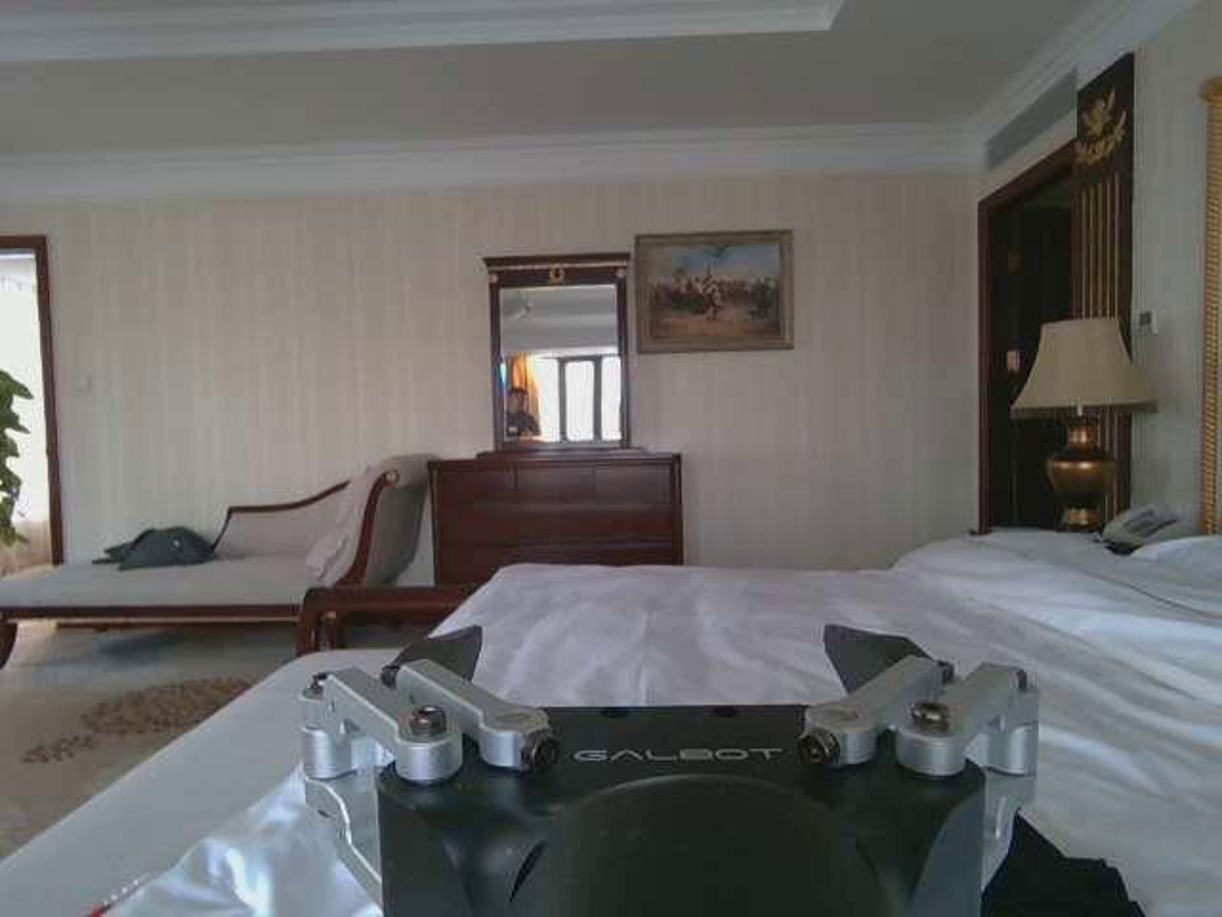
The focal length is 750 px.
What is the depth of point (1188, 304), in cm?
235.3
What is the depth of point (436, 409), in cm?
390.3
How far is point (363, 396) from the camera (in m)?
3.909
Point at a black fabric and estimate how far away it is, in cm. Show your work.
Pixel: (176, 545)
Opposite edges: (103, 552), (209, 544)
Apparent size = sqrt((209 - 103)^2 + (552 - 544)^2) = 106 px
Actual size: about 51.1 cm
Distance = focal length * actual size / apparent size = 750 * 51.1 / 106 = 361.6 cm
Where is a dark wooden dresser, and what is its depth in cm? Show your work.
Pixel: (608, 505)
Opposite edges: (434, 522), (681, 498)
Apparent size = sqrt((681 - 434)^2 + (522 - 498)^2) = 248 px
Actual size: about 113.8 cm
Distance = focal length * actual size / apparent size = 750 * 113.8 / 248 = 344.2 cm
